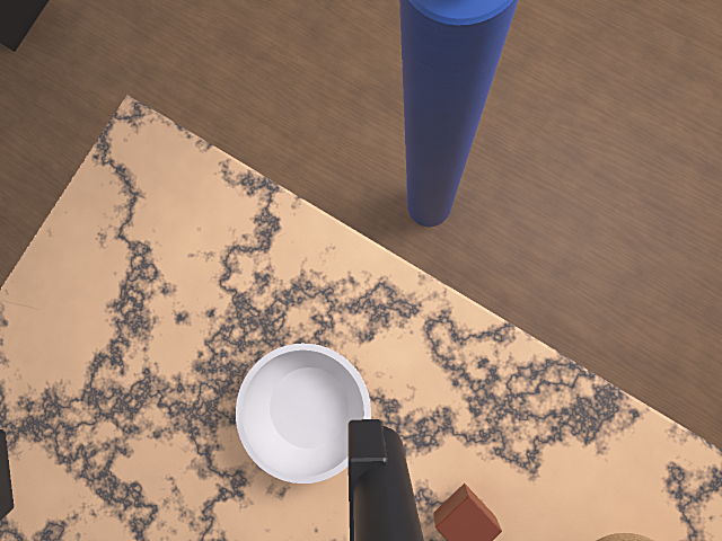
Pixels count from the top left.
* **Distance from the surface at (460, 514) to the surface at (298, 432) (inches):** 5
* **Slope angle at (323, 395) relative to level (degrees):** 0
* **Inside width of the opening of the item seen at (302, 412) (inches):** 3
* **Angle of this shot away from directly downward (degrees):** 8
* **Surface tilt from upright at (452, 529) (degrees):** 90
